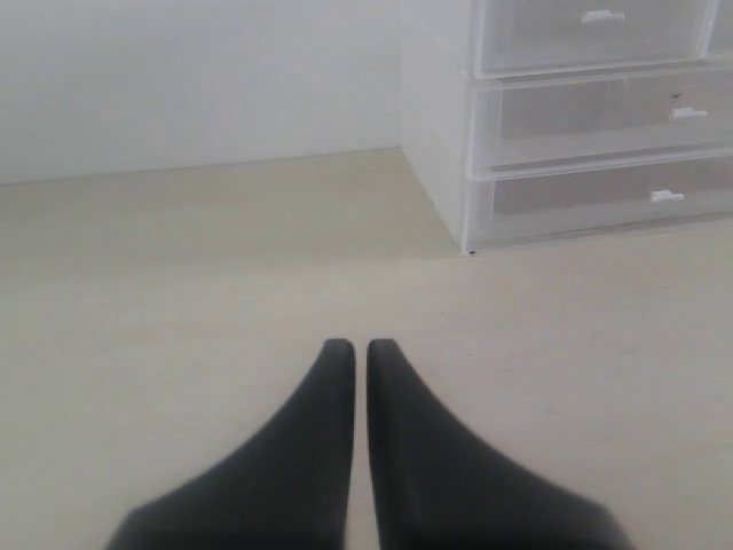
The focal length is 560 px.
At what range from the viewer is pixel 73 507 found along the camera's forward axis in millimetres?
307

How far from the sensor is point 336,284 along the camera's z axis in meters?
0.470

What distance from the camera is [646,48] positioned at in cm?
43.4

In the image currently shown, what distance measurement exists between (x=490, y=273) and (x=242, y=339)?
0.212m

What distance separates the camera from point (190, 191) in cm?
63.2

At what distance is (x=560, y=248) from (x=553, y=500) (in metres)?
0.470

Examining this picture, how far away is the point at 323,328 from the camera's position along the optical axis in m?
0.424

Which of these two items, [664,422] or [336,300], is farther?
[336,300]

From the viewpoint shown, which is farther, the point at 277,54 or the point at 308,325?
the point at 277,54

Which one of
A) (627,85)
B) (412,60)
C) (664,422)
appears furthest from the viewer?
(412,60)

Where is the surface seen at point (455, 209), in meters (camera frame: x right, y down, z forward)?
(0.081, -0.036, 0.500)

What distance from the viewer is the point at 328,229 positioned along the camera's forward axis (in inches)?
21.65

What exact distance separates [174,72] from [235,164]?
0.122 m

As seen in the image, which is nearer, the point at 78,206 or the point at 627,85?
the point at 627,85

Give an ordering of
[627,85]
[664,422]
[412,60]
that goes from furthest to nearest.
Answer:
[412,60], [627,85], [664,422]

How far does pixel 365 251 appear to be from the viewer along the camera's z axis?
0.514 meters

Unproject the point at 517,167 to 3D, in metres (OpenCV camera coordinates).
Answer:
(0.128, -0.068, 0.473)

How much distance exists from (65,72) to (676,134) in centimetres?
61.3

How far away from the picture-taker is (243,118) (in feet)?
2.217

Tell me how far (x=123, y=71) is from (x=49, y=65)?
75mm

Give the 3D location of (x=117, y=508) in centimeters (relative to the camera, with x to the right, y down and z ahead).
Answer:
(-13.2, 13.8, 30.5)

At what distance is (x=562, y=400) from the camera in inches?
14.04

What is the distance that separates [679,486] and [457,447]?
11.50 inches
